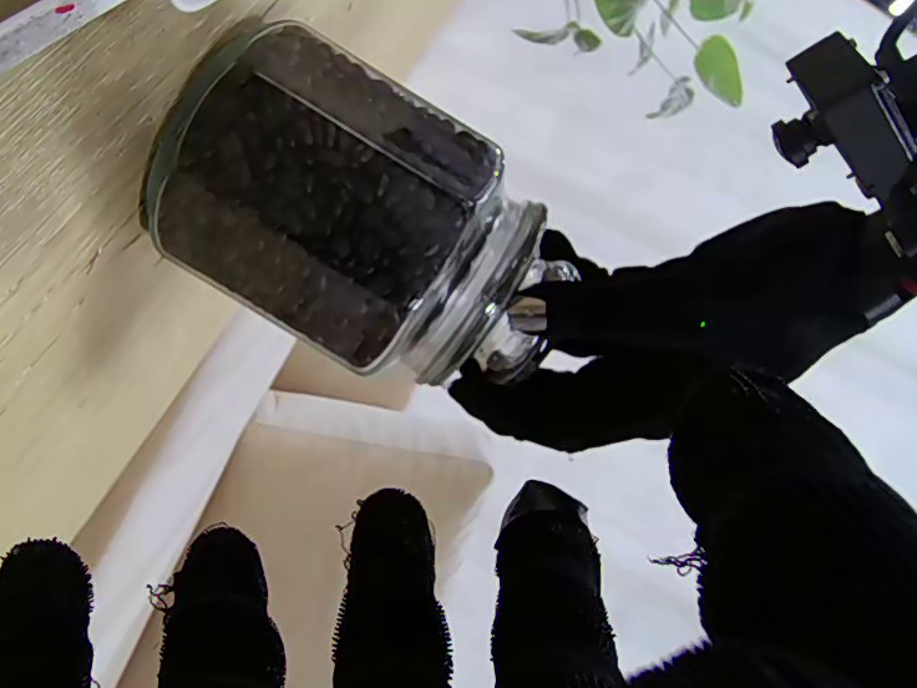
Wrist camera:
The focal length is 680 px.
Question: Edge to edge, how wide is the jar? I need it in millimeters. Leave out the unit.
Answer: 149

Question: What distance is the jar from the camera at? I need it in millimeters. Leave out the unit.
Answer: 253

